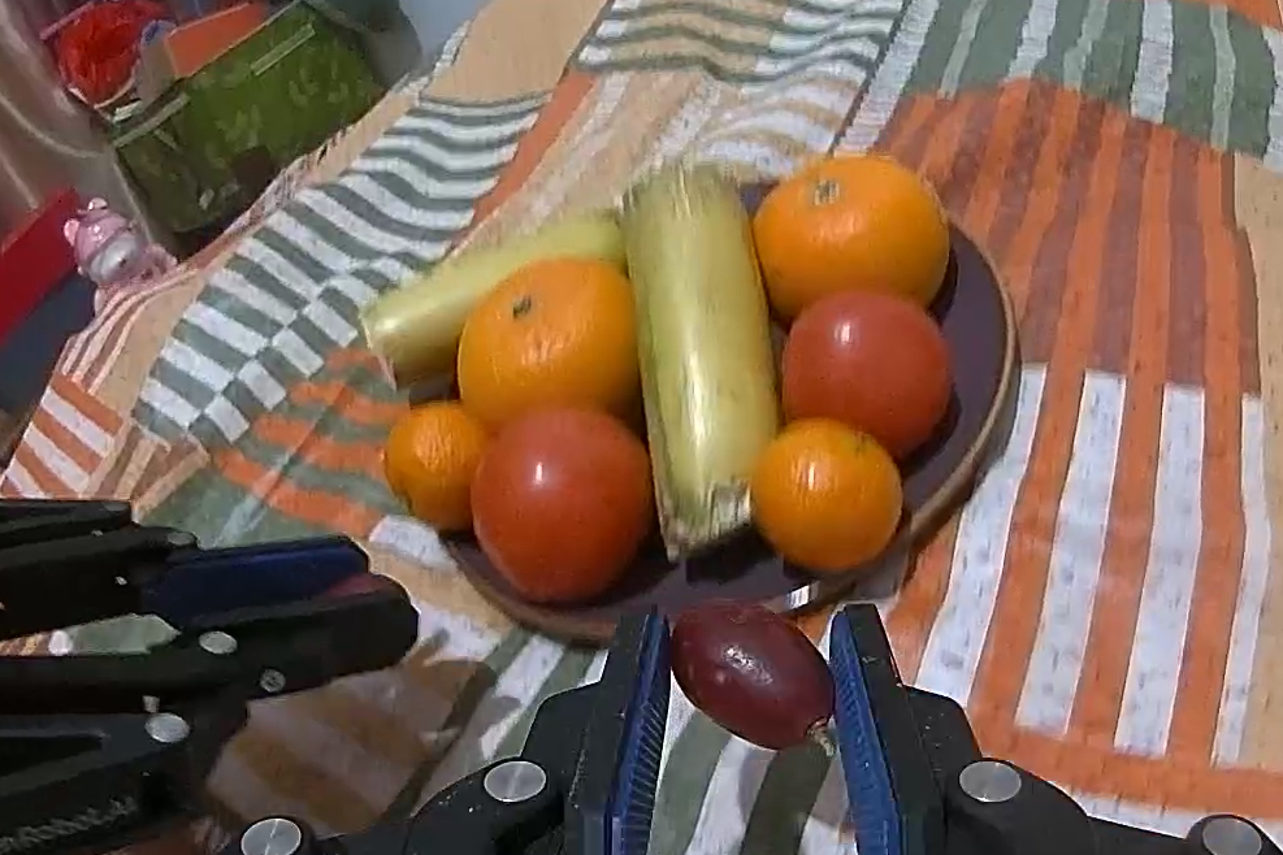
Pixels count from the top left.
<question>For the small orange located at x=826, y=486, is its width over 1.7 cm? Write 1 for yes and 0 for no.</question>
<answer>1</answer>
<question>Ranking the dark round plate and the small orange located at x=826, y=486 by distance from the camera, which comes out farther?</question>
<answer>The dark round plate.</answer>
